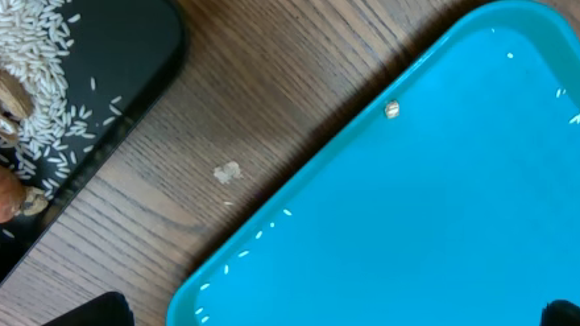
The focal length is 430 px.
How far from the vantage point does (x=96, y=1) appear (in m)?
0.21

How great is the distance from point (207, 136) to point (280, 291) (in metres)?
0.11

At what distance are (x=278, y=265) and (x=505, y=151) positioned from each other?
160 millimetres

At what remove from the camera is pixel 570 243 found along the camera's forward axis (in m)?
0.28

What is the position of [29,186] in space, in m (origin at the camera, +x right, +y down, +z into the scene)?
(-0.136, 0.013, 0.241)

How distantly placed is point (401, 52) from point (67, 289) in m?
0.24

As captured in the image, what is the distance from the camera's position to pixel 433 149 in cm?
25.0

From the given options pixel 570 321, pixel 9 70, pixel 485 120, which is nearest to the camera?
pixel 570 321

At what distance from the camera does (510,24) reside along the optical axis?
22.0cm

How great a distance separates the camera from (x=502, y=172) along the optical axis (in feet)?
0.85

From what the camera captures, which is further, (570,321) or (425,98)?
(425,98)

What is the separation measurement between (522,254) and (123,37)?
11.10 inches

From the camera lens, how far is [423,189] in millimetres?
260

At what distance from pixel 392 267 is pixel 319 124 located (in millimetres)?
110

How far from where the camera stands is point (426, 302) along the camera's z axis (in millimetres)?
293

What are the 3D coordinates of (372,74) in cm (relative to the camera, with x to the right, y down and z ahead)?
(4.6, -4.9, 23.5)

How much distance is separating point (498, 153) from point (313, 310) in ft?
0.52

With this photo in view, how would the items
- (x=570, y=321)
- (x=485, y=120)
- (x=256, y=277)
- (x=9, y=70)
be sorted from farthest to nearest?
(x=256, y=277), (x=485, y=120), (x=9, y=70), (x=570, y=321)

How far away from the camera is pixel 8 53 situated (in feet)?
0.71

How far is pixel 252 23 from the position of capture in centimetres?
22.3

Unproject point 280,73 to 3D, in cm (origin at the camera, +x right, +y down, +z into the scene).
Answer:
(-0.5, -4.8, 23.3)

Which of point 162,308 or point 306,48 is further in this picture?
point 162,308
